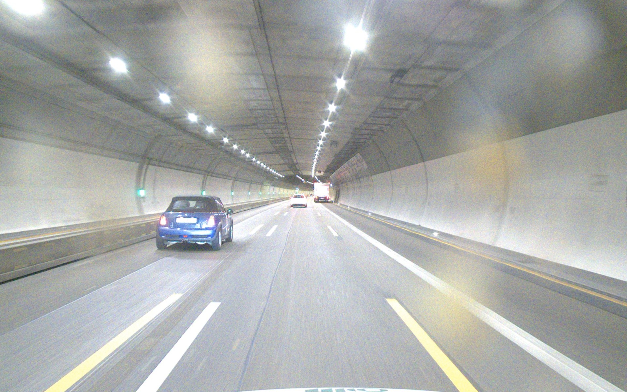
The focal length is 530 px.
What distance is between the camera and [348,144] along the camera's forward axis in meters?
40.0

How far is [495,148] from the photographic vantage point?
53.1 ft

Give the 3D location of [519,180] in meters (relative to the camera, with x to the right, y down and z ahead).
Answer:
(5.61, -0.32, 14.73)

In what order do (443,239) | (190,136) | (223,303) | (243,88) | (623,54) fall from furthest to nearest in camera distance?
1. (190,136)
2. (243,88)
3. (443,239)
4. (623,54)
5. (223,303)

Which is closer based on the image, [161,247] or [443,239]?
[161,247]

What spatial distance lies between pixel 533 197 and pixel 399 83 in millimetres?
6157

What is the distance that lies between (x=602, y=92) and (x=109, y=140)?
21491 mm

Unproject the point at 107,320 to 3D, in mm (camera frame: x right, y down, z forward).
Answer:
(-2538, 1467, 6334)

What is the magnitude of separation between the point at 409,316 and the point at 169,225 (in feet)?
24.9

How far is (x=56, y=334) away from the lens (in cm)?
566

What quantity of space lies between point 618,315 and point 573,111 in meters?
5.77

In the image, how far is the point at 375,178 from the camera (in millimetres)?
43743

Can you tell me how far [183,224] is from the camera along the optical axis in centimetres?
1255

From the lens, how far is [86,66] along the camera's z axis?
15255mm

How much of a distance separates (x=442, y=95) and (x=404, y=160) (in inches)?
466

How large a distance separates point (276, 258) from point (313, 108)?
12802mm

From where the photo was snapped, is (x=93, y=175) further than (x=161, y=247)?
Yes

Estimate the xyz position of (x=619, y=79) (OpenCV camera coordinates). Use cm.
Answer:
(546, -195, 955)

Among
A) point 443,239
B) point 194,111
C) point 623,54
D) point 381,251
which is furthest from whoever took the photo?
point 194,111

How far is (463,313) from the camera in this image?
22.6 feet

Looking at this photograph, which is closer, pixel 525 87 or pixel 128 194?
pixel 525 87

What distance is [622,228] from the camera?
982cm

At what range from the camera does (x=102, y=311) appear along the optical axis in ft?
22.3
